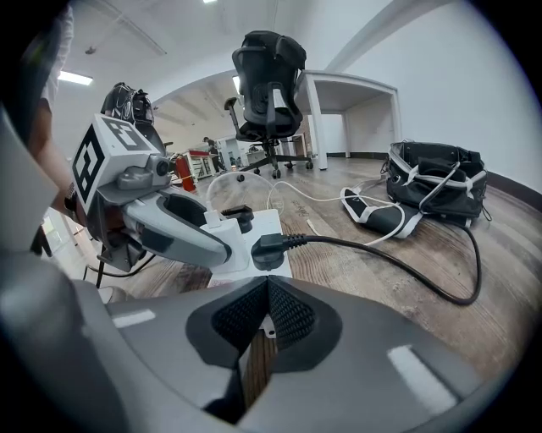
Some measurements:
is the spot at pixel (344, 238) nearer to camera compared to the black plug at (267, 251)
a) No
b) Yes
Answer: a
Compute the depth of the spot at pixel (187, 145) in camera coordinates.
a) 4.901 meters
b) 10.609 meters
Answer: a
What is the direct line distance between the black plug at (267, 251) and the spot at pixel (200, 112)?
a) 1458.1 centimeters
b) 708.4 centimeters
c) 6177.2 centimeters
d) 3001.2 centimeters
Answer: b
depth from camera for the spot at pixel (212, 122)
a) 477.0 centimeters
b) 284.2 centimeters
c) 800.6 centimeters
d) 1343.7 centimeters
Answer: a
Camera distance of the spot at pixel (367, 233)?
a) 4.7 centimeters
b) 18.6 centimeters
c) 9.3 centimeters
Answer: b
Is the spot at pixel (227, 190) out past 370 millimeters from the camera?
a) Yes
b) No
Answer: a
